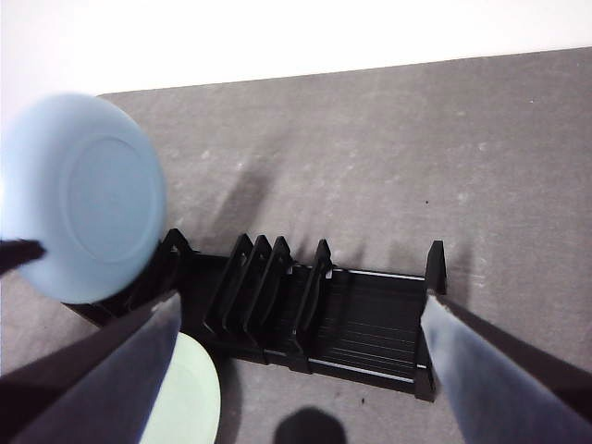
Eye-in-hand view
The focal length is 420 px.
Query: Q: lateral offset of the plate rack near (361,324) from the end effector's fingertips. Report lengths in millimetres. No need to be exact.
Result: 60 mm right
Query: Teleop check: in the wrist view, should I jog up or down to line up with the plate rack near (361,324), and how far? Report lengths in millimetres. No need to be exact.
Result: 181 mm down
Query: From the fingertips, how far forward (along the gripper axis) is the plate rack near (361,324)? Report lengths in millimetres. No need to be exact.
Result: approx. 244 mm
